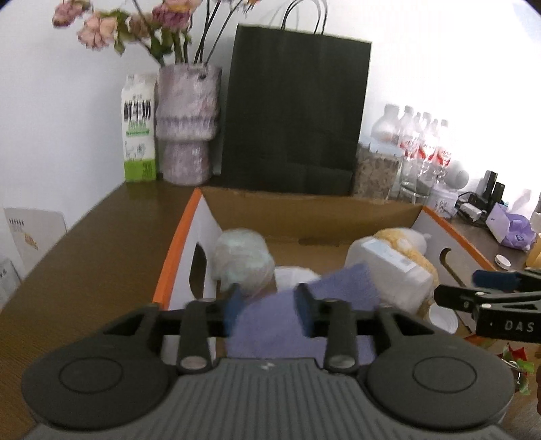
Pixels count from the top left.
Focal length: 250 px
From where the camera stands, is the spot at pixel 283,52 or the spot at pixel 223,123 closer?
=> spot at pixel 283,52
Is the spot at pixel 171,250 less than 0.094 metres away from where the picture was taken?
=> no
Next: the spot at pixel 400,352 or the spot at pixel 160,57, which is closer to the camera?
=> spot at pixel 400,352
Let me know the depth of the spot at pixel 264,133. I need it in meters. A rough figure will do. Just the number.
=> 0.44
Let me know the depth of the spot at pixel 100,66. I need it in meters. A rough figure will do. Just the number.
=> 0.43
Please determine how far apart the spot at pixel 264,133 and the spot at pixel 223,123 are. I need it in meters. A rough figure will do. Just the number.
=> 0.10
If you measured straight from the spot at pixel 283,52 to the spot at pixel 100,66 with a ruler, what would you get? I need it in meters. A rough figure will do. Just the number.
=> 0.46
